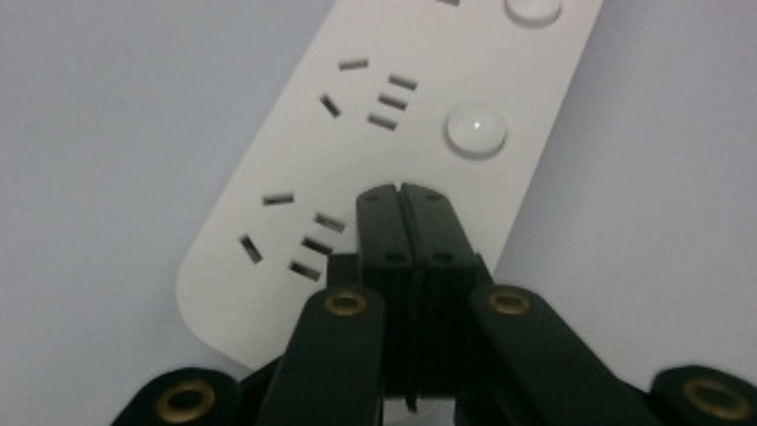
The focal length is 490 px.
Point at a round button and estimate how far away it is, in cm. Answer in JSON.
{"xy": [535, 12], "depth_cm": 13.4}
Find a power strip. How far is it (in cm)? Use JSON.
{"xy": [422, 98], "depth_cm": 13.0}
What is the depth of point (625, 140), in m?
0.152
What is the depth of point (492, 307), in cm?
7.5
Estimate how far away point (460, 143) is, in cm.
12.4
